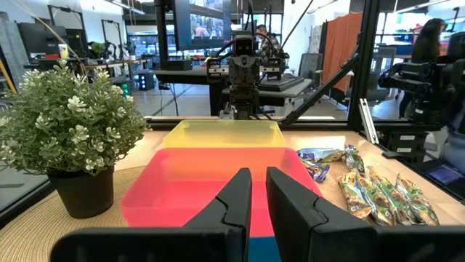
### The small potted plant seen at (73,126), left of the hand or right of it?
left

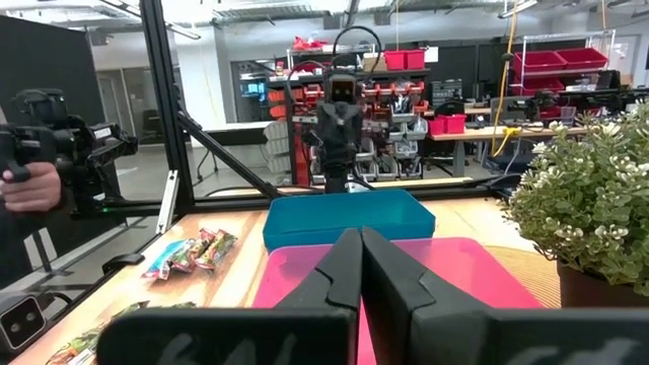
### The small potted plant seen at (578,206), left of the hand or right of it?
right

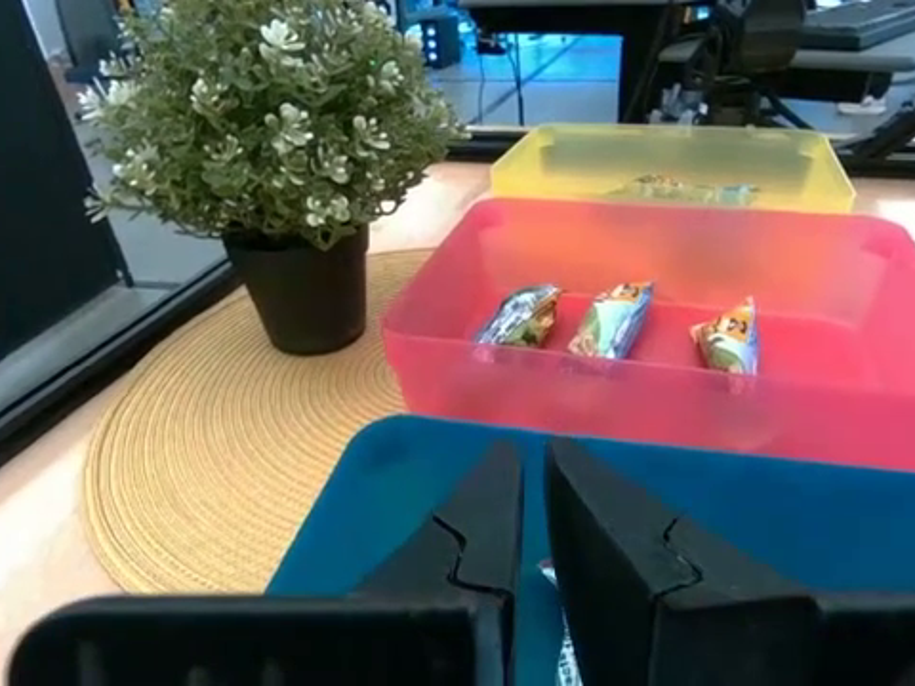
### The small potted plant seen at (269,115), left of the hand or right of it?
left

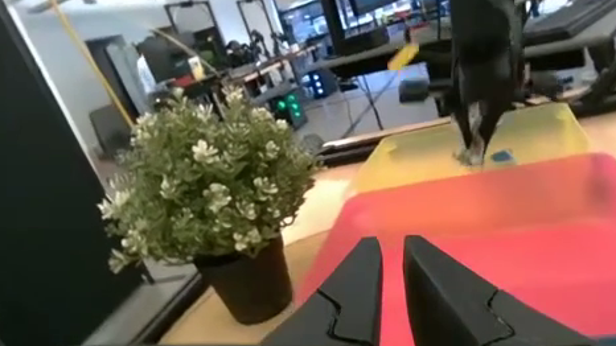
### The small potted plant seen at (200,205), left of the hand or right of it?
left

